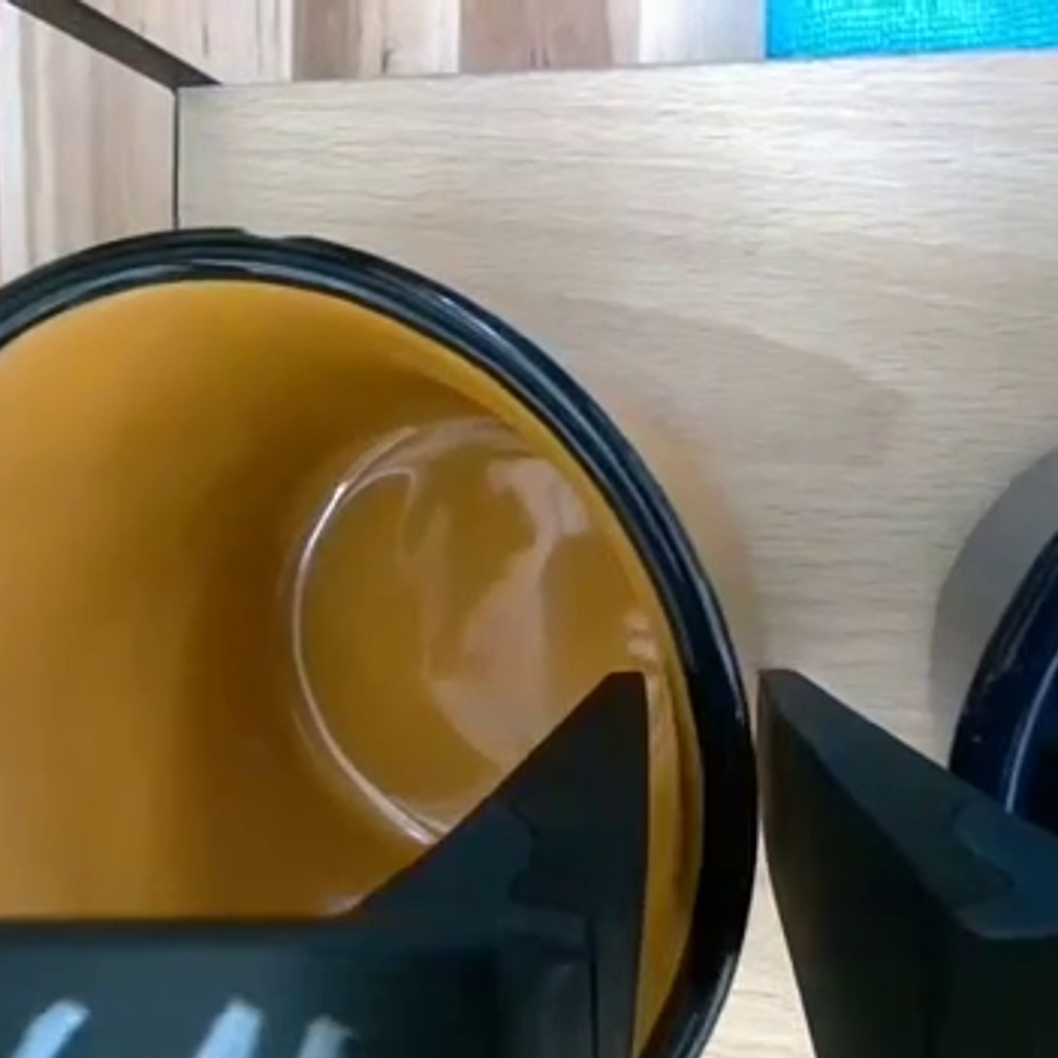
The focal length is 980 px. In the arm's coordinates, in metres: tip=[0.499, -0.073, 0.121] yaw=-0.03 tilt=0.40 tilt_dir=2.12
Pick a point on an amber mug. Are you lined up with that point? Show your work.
Amber mug: at (248, 547)
Spot straight below the gripper: (713, 711)
Gap right in the picture: about -0.081 m
Gap up in the picture: about 0.017 m
Picture right, in the arm's axes = (cos(yaw), sin(yaw)) = (cos(-0.03), sin(-0.03)) = (1.000, -0.030)
Picture up, in the arm's axes = (-sin(yaw), cos(yaw)) = (0.030, 1.000)
Move = gap right * picture right + gap up * picture up = -0.081 * (1.000, -0.030) + 0.017 * (0.030, 1.000) = (-0.080, 0.019) m
New position = tip + move = (0.499, -0.073) + (-0.080, 0.019) = (0.419, -0.054) m
Length of the move = sqrt((-0.080)^2 + 0.019^2) = 0.082 m
Lined up (within 0.02 m)? 0.082 >= 0.02, so no
